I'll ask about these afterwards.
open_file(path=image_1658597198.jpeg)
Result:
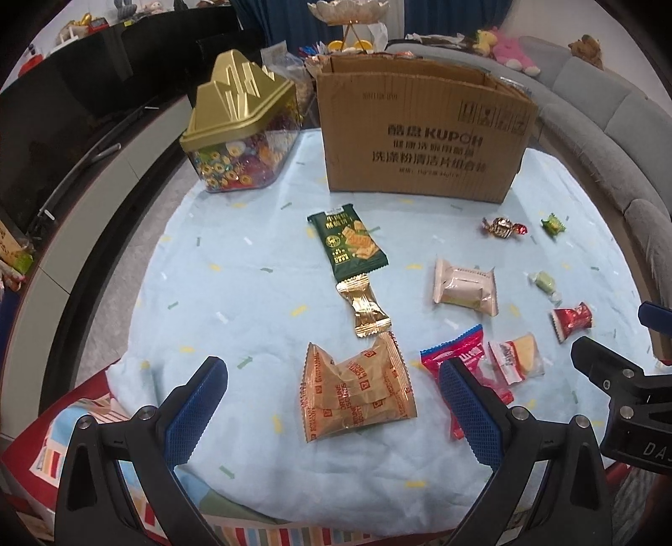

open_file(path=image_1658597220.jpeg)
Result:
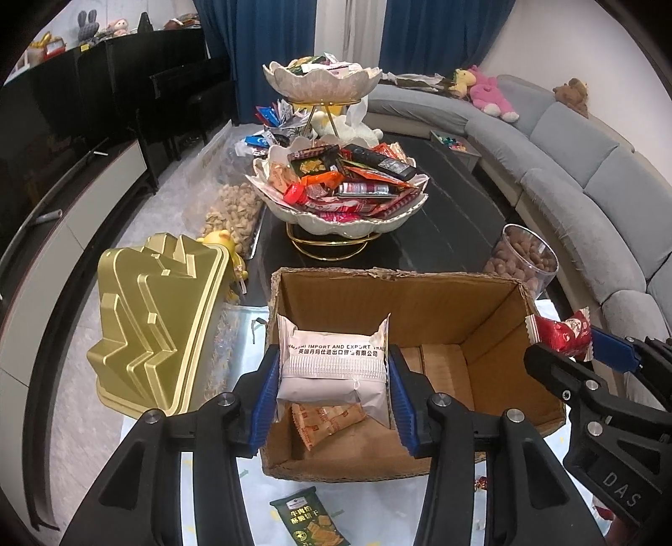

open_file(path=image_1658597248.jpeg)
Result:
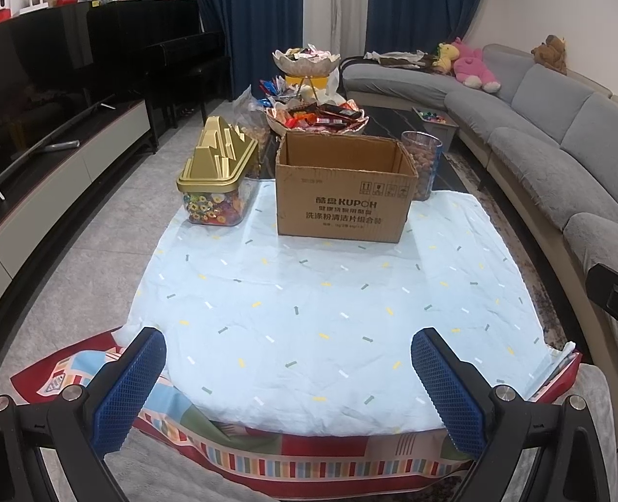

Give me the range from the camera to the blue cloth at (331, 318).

17.0 inches

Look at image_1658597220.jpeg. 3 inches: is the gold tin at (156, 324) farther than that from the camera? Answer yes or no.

yes

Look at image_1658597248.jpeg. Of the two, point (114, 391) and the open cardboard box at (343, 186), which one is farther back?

the open cardboard box at (343, 186)

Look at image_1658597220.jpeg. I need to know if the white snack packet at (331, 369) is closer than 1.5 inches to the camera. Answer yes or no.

no

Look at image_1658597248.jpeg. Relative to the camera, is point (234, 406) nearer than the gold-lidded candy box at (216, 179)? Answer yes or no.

yes

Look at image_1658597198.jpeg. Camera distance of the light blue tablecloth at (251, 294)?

9.3 inches

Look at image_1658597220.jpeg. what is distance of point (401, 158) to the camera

16.0 inches

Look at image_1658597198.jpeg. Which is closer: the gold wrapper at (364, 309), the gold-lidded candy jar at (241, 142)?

the gold wrapper

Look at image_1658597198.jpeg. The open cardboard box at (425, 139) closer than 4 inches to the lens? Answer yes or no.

no

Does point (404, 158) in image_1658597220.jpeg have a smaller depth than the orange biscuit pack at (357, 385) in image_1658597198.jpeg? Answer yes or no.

no

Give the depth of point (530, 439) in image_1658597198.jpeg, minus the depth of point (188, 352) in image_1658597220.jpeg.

-5.8 inches

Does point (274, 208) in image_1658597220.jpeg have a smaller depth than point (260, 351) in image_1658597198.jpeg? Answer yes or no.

no

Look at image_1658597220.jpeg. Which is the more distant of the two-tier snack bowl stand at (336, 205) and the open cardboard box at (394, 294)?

the two-tier snack bowl stand

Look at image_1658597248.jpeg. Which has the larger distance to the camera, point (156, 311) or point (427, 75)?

point (427, 75)

